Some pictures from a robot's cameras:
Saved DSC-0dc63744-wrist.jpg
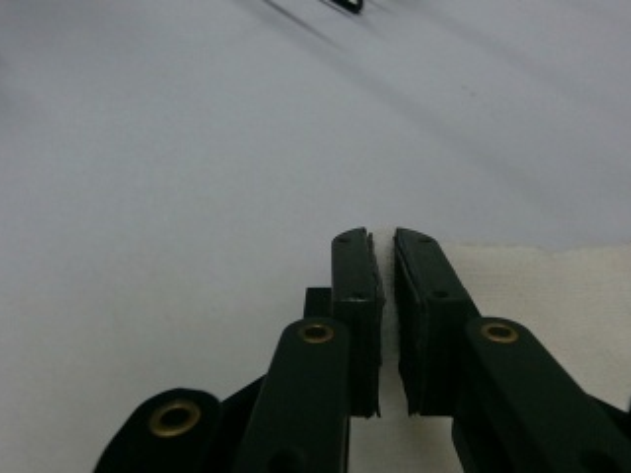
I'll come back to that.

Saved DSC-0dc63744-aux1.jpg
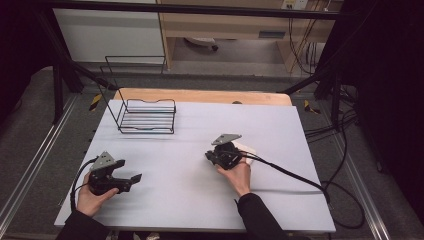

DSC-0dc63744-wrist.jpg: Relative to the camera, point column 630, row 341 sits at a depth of 10.9 cm.
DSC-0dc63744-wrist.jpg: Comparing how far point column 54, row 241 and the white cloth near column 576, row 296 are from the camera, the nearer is the white cloth near column 576, row 296.
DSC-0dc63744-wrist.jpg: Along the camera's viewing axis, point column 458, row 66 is 20.4 cm out.
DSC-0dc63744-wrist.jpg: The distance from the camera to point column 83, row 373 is 14.6 cm.
